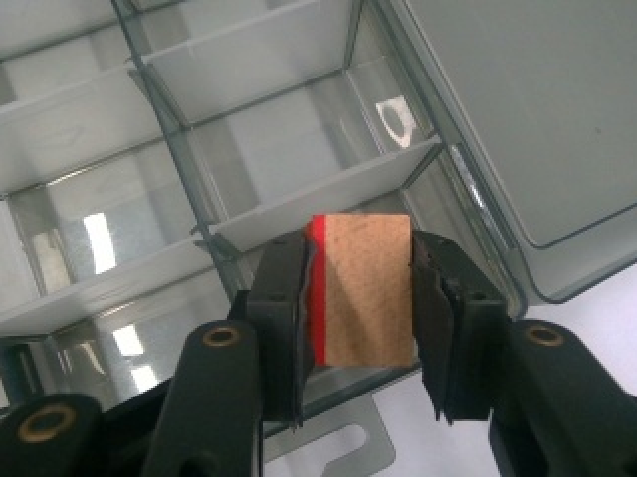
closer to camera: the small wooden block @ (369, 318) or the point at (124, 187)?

the small wooden block @ (369, 318)

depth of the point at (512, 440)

roughly 0.065 m

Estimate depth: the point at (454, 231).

roughly 0.148 m

